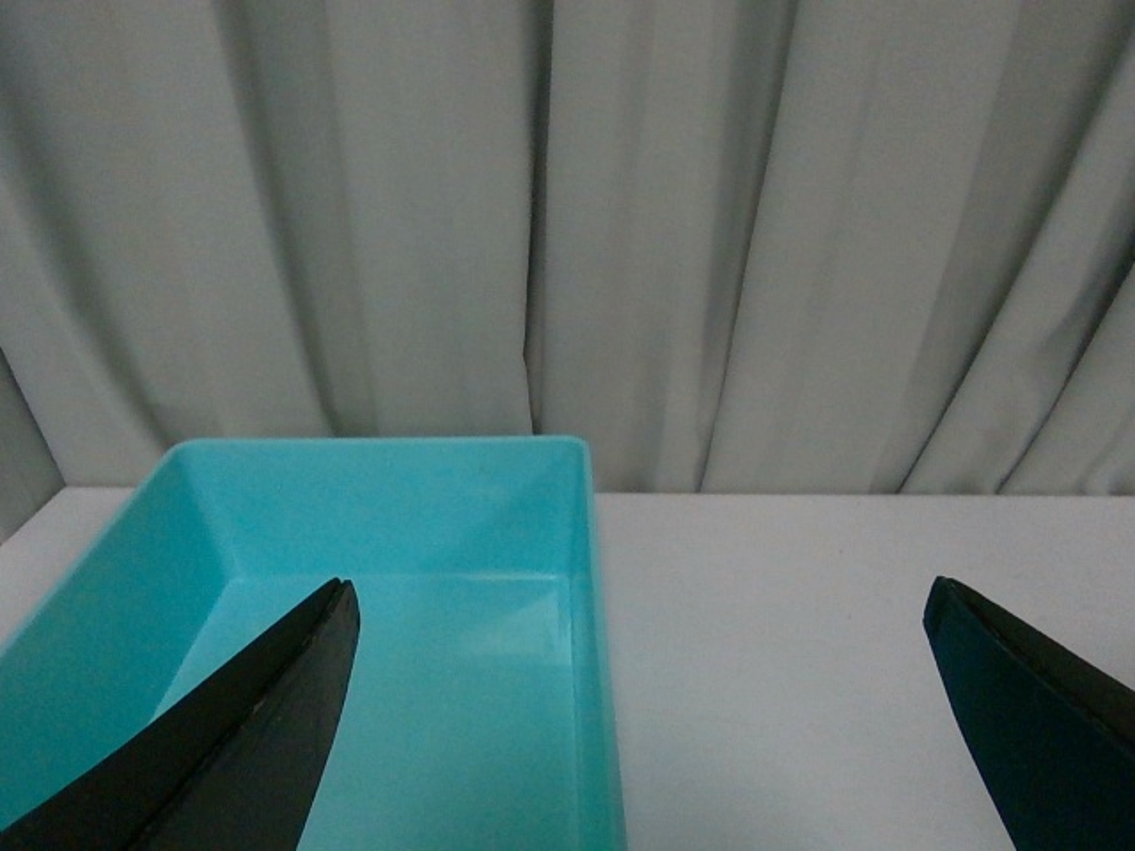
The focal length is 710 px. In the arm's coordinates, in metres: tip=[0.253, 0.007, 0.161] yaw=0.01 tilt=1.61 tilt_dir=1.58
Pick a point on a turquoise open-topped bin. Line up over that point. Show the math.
Turquoise open-topped bin: pixel (596, 623)
Going straight down, the gripper lands: below the image
Error right in the image ≈ 0.006 m
Error up in the image ≈ 0.134 m
Image right, in the arm's axes = (cos(yaw), sin(yaw)) = (cos(0.01), sin(0.01)) = (1.000, 0.010)
Image up, in the arm's axes = (-sin(yaw), cos(yaw)) = (-0.010, 1.000)
Move = error right · image right + error up · image up = 0.006 · (1.000, 0.010) + 0.134 · (-0.010, 1.000) = (0.005, 0.134) m
Goal = tip + move = (0.253, 0.007) + (0.005, 0.134) = (0.258, 0.141) m
Distance to move = √(0.005² + 0.134²) = 0.134 m
Lined up to begin with (within 0.02 m)? 0.134 ≥ 0.02, so no
